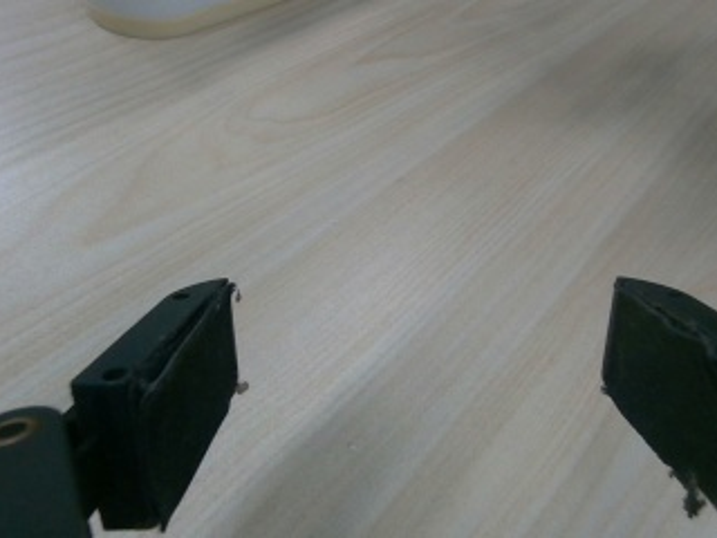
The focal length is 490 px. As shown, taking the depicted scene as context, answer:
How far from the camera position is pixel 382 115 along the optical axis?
0.230m

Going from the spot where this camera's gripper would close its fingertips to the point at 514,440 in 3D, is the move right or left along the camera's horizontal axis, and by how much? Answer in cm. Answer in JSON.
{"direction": "right", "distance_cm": 3.2}

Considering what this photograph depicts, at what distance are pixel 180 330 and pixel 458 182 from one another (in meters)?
0.156

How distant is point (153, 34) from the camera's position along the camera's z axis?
24.3cm

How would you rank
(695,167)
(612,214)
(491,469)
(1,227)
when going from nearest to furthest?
(491,469) → (1,227) → (612,214) → (695,167)

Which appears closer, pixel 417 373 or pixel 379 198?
pixel 417 373

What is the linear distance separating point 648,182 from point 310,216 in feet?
0.530

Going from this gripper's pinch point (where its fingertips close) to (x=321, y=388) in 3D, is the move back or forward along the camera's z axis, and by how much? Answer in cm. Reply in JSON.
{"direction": "forward", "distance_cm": 3.7}

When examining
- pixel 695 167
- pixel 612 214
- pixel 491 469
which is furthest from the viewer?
pixel 695 167

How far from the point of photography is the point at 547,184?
21.5cm

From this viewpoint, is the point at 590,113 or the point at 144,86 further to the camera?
the point at 590,113

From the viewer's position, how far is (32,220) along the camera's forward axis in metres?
0.175

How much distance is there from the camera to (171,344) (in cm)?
7.5

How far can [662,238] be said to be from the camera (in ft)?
0.667

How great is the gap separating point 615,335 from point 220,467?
0.106 m

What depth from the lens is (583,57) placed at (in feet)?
0.927

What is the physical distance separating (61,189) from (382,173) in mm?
122

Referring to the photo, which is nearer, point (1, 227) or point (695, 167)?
point (1, 227)

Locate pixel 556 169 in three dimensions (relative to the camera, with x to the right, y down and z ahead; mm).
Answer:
(92, -46, 221)

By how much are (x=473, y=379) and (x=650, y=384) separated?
8.1 cm

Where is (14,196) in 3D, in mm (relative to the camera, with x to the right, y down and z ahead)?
(-124, -26, 180)

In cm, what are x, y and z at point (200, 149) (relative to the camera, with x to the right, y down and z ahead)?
(-6.5, -4.9, 20.4)

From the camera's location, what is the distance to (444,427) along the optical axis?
0.147 m

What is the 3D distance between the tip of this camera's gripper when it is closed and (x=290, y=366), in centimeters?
5.9

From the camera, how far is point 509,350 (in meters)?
0.165

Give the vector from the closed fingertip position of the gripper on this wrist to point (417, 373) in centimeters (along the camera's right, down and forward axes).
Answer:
(0.4, 2.6, 4.4)

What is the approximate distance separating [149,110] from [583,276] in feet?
0.638
